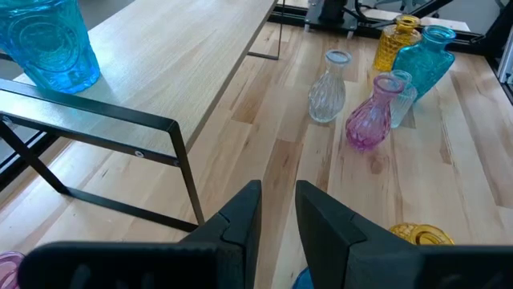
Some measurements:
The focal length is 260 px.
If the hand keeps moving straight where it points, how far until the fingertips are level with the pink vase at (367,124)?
Approximately 257 mm
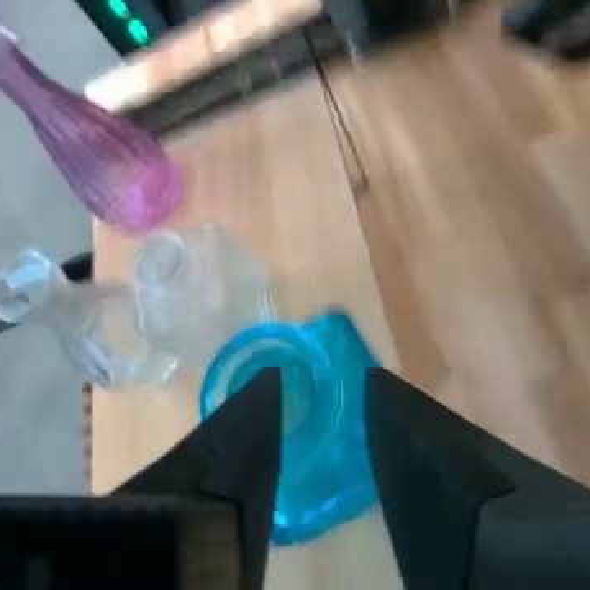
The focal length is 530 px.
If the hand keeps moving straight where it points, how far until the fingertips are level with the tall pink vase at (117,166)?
Approximately 259 mm
